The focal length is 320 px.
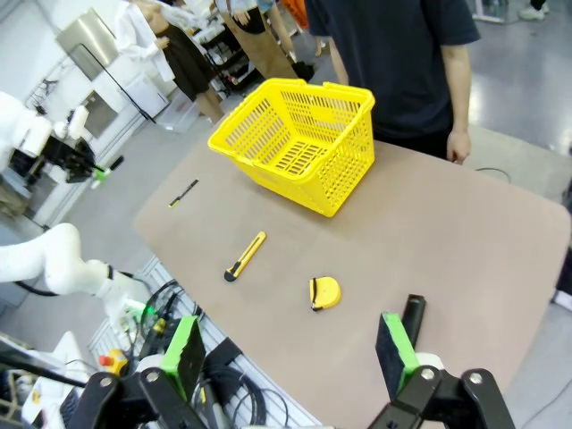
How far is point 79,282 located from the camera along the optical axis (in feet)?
2.550

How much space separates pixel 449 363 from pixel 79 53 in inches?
168.43

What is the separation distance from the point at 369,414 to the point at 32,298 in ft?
13.664

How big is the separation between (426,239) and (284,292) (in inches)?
12.23

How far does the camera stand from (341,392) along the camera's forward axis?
1.680 ft

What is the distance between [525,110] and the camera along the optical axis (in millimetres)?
1659

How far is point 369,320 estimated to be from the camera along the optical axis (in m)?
0.564

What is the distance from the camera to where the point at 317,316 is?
613mm

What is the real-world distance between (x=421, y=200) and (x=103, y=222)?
10.384ft

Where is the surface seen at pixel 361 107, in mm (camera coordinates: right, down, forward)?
(146, -222, 592)

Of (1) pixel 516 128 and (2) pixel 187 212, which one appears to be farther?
(1) pixel 516 128

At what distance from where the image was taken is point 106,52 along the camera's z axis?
10.273 ft

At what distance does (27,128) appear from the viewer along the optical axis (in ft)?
1.536

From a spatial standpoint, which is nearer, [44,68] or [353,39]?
[353,39]

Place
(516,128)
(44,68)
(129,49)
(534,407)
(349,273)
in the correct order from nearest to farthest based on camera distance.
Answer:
(349,273) < (534,407) < (516,128) < (129,49) < (44,68)

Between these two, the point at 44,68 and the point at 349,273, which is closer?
the point at 349,273

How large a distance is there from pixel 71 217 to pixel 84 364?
3.217 metres

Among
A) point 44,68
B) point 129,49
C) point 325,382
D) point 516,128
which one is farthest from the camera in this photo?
point 44,68

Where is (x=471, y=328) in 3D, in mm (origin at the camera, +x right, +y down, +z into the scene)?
(315, 180, 471)

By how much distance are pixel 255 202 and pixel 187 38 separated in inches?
72.76

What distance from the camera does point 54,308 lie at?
266.9 centimetres

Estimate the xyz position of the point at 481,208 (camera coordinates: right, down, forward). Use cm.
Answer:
(39.2, -2.8, 57.3)

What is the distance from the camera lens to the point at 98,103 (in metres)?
3.363
